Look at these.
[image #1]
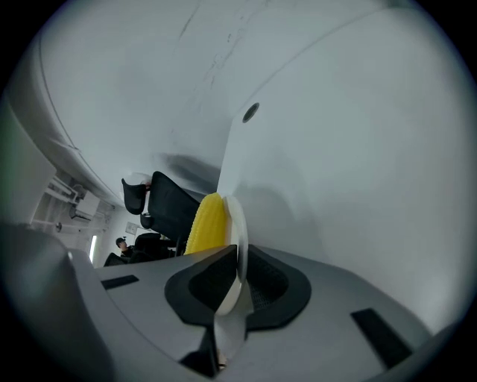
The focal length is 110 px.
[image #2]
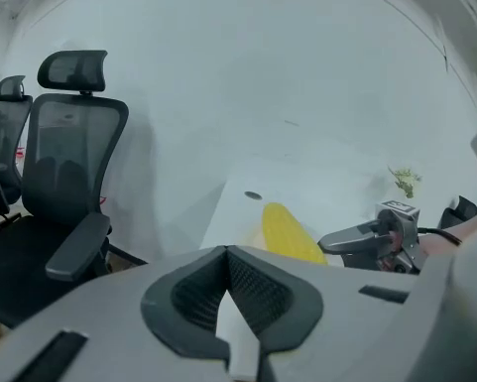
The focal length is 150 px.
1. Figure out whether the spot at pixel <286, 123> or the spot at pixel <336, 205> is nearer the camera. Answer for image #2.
spot at pixel <286, 123>
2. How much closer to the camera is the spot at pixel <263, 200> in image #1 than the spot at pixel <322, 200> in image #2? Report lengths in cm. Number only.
55.9
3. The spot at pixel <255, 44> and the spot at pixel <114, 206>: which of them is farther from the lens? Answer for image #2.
spot at pixel <114, 206>
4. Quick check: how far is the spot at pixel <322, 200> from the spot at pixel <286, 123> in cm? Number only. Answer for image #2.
40.5
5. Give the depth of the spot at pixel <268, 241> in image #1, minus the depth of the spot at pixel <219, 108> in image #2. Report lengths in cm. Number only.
-45.9
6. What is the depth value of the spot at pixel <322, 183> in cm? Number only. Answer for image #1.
8.4
